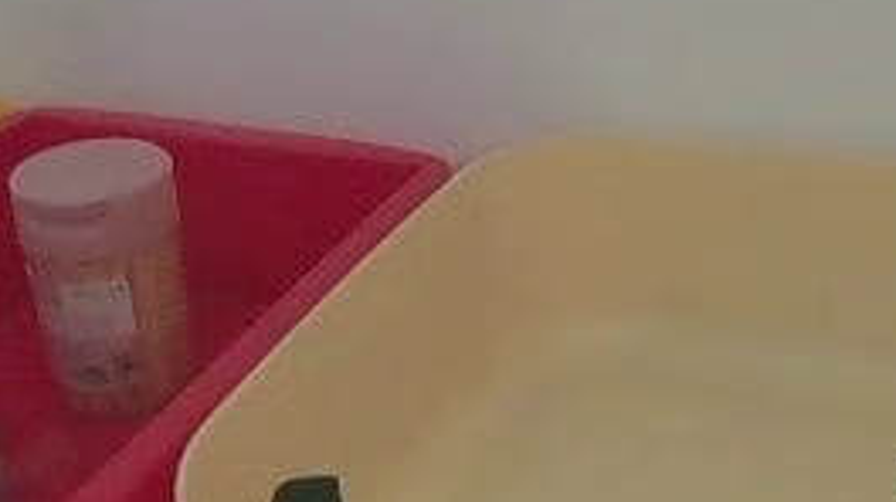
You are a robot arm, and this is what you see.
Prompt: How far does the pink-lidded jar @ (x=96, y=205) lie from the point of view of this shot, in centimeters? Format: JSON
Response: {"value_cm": 39.8}

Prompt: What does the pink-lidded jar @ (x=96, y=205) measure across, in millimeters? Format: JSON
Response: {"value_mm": 44}

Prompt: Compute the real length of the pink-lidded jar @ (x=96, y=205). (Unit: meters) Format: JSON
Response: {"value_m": 0.088}

